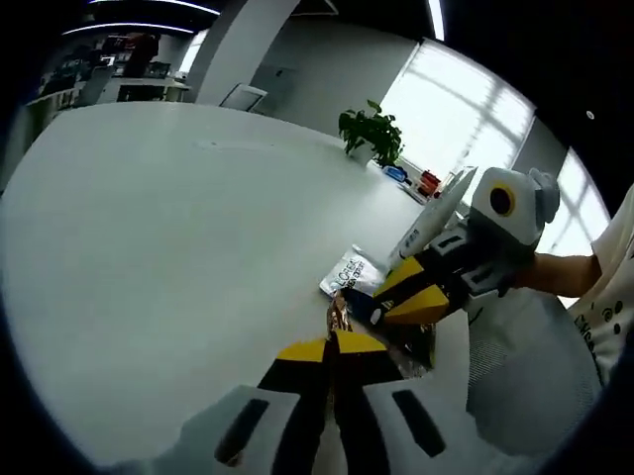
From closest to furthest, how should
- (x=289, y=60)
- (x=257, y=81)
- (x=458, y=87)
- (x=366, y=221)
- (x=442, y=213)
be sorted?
(x=442, y=213), (x=366, y=221), (x=458, y=87), (x=289, y=60), (x=257, y=81)

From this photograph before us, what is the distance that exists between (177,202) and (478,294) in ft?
0.979

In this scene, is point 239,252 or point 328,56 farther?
point 328,56

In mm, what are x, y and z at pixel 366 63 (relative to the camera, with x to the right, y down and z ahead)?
(574, -2241, 1973)

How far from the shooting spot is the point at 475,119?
66.12 inches

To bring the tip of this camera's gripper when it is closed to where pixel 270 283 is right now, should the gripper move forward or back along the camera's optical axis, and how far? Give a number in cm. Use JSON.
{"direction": "forward", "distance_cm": 5.1}

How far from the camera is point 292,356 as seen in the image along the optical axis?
0.260 ft

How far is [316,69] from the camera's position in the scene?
2235 millimetres

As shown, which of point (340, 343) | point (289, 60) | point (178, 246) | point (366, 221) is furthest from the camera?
point (289, 60)

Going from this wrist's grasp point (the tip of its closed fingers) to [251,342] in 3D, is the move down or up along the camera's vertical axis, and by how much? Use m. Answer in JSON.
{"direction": "down", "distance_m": 0.022}

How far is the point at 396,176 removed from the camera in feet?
4.111

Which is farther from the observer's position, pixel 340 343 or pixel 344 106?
pixel 344 106

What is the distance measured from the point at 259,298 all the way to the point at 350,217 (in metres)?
0.254

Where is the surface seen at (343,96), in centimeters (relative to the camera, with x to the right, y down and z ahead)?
(27.9, -181.7, 225.8)

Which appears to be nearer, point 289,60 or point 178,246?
point 178,246

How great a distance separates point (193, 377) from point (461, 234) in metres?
0.244

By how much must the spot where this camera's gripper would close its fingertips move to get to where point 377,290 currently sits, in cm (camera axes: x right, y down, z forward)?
(4.8, -0.8, 3.5)

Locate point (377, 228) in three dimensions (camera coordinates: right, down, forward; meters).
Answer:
(0.110, -0.017, 0.399)

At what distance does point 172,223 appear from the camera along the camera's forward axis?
0.167 metres

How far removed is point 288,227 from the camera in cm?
25.8

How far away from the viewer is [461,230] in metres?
0.176

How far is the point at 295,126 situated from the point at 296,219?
106.5cm

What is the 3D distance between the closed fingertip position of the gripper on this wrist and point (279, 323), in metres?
0.041

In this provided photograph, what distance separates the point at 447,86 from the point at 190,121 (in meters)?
2.726

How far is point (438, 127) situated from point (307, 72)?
6.300ft

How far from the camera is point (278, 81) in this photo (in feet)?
8.173

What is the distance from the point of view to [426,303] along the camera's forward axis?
0.419ft
